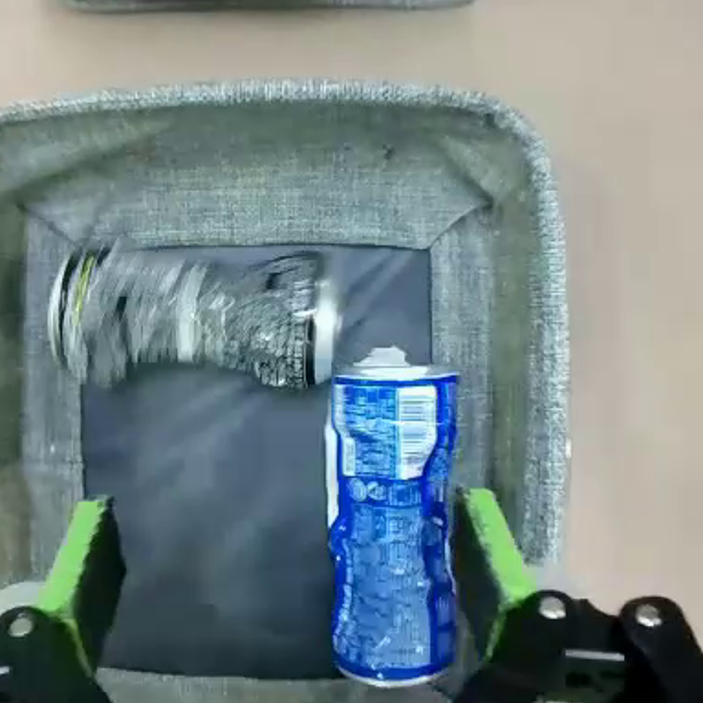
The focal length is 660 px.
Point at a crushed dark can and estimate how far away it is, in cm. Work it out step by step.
Location: (191, 319)
Endpoints: (48, 313), (339, 316)
Size in the image = sqrt((339 - 48)^2 + (316 - 313)^2) = 291 px
True size: about 13.1 cm
Distance = focal length * true size / size in the image = 660 * 13.1 / 291 = 29.7 cm
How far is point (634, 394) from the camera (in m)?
0.286
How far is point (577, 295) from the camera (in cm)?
29.0
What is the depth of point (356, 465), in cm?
23.9
